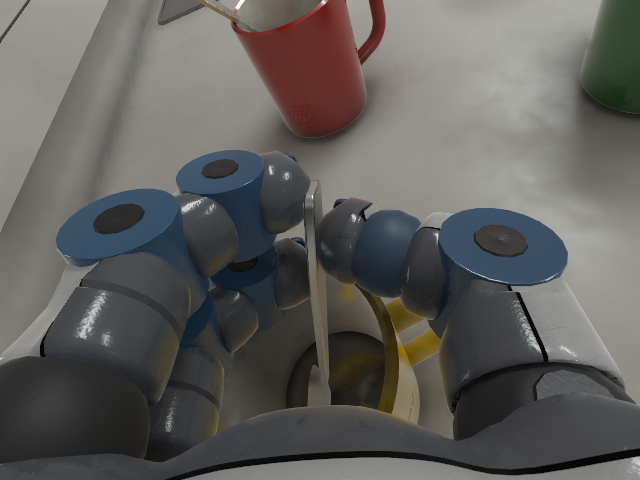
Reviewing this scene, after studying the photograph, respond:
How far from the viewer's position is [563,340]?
0.057m

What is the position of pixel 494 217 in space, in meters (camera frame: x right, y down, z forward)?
(0.042, -0.005, 0.085)

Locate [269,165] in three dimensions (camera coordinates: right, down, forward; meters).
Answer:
(-0.012, -0.018, 0.086)

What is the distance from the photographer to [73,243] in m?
0.066

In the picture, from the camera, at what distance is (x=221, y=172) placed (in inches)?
3.27

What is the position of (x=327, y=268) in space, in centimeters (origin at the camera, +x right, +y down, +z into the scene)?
(0.2, 0.8, 9.6)

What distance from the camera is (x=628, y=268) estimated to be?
0.180 metres

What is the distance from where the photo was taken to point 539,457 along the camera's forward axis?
0.127 feet

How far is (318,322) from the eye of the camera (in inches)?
4.65

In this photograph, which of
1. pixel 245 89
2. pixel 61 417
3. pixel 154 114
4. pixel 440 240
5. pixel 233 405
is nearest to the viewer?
pixel 61 417

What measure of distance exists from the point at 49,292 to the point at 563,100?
42.4 cm

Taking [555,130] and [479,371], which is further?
[555,130]

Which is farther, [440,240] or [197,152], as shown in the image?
[197,152]

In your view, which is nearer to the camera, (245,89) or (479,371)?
(479,371)

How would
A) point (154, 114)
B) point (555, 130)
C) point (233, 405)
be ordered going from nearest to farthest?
point (233, 405), point (555, 130), point (154, 114)

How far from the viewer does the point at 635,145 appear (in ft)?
0.688

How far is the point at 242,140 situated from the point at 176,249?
0.926 ft

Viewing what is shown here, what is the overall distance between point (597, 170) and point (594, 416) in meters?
0.224

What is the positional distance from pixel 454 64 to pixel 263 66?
158 millimetres

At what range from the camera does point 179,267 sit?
0.239 feet

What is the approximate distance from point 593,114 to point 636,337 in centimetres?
14.4

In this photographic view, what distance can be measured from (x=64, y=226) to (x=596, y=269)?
0.741 ft

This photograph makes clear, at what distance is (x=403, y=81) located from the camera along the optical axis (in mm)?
302
